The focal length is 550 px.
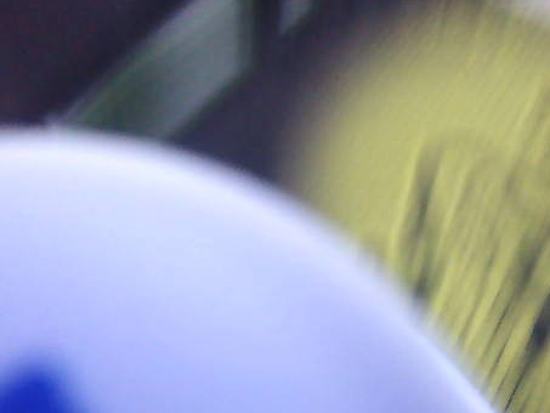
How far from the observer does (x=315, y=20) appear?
0.906ft

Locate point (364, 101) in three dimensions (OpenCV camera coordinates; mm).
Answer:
(41, -48, 251)

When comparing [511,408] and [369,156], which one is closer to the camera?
[511,408]

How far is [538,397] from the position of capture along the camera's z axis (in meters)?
0.183

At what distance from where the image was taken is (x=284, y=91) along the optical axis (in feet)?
0.832

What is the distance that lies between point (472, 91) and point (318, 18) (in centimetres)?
8.4

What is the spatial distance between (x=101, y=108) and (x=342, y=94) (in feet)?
0.345

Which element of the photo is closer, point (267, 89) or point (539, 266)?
point (539, 266)

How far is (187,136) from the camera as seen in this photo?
0.240 metres

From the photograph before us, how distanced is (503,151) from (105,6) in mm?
181

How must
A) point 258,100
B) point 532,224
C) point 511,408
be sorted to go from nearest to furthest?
point 511,408, point 532,224, point 258,100

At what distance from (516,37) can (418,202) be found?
115mm

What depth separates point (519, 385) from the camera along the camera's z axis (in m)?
0.185

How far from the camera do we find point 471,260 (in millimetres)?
209

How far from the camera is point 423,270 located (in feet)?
0.679

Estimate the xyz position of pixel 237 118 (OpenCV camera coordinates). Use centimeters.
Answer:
(-1.7, -3.9, 24.5)

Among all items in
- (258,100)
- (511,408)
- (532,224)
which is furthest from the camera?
(258,100)

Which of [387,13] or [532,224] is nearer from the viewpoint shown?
[532,224]

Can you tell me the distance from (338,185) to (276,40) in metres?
0.085

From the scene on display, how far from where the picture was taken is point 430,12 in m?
0.280

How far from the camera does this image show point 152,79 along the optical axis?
23.0cm

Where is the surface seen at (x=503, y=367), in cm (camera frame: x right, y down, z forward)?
(7.9, 5.5, 18.8)
